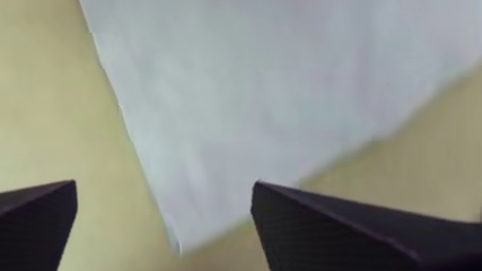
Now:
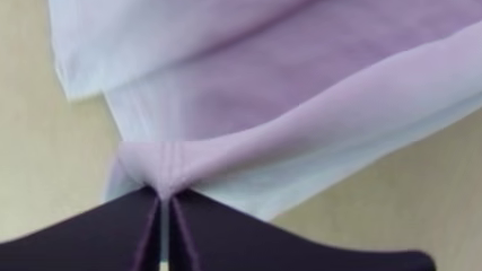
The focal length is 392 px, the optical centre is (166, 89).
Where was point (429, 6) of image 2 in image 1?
out of view
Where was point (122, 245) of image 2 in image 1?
on the gripper
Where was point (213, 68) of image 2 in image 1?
out of view
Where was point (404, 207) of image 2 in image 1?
out of view
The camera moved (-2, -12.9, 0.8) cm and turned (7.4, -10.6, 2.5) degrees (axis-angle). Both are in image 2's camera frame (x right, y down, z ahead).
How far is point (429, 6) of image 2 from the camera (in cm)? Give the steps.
Same point in image 1: out of view, so can't triangulate
Depth ≈ 24.1 cm
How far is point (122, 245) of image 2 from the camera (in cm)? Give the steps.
Same point in image 1: it moves with the camera, so can't triangulate
Depth ≈ 5.8 cm
